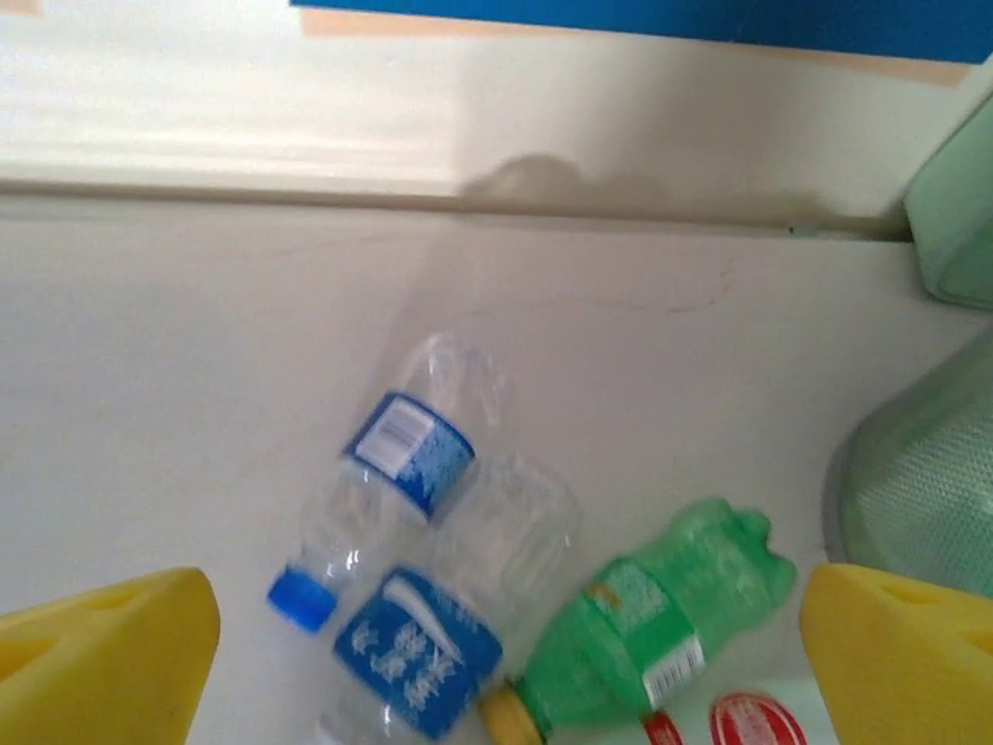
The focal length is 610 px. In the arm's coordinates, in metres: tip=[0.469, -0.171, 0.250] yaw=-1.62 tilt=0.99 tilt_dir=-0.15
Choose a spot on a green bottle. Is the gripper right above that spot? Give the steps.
Green bottle: pixel (643, 629)
Spot straight below the gripper: (443, 679)
Error right in the picture: about 0.083 m
Error up in the picture: about 0.019 m
Picture right, in the arm's axes = (cos(yaw), sin(yaw)) = (cos(-1.62), sin(-1.62)) = (-0.049, -0.999)
Picture up, in the arm's axes = (-sin(yaw), cos(yaw)) = (0.999, -0.049)
Move = error right * picture right + error up * picture up = 0.083 * (-0.049, -0.999) + 0.019 * (0.999, -0.049) = (0.015, -0.084) m
Goal = tip + move = (0.469, -0.171) + (0.015, -0.084) = (0.484, -0.255) m
Length of the move = sqrt(0.015^2 + (-0.084)^2) = 0.085 m
Lined up (within 0.02 m)? 0.085 >= 0.02, so no
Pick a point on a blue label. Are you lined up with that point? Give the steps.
Blue label: pixel (415, 644)
Spot straight below the gripper: (443, 679)
Error right in the picture: about -0.012 m
Error up in the picture: about 0.012 m
Picture right, in the arm's axes = (cos(yaw), sin(yaw)) = (cos(-1.62), sin(-1.62)) = (-0.049, -0.999)
Picture up, in the arm's axes = (-sin(yaw), cos(yaw)) = (0.999, -0.049)
Move = error right * picture right + error up * picture up = -0.012 * (-0.049, -0.999) + 0.012 * (0.999, -0.049) = (0.013, 0.011) m
Goal = tip + move = (0.469, -0.171) + (0.013, 0.011) = (0.482, -0.160) m
Length of the move = sqrt(0.013^2 + 0.011^2) = 0.017 m
Lined up (within 0.02 m)? 0.017 < 0.02, so yes
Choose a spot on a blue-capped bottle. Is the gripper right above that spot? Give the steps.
Blue-capped bottle: pixel (408, 458)
Spot straight below the gripper: (443, 679)
Error right in the picture: about -0.019 m
Error up in the picture: about 0.092 m
Picture right, in the arm's axes = (cos(yaw), sin(yaw)) = (cos(-1.62), sin(-1.62)) = (-0.049, -0.999)
Picture up, in the arm's axes = (-sin(yaw), cos(yaw)) = (0.999, -0.049)
Move = error right * picture right + error up * picture up = -0.019 * (-0.049, -0.999) + 0.092 * (0.999, -0.049) = (0.093, 0.014) m
Goal = tip + move = (0.469, -0.171) + (0.093, 0.014) = (0.562, -0.157) m
Length of the move = sqrt(0.093^2 + 0.014^2) = 0.094 m
Lined up (within 0.02 m)? 0.094 >= 0.02, so no
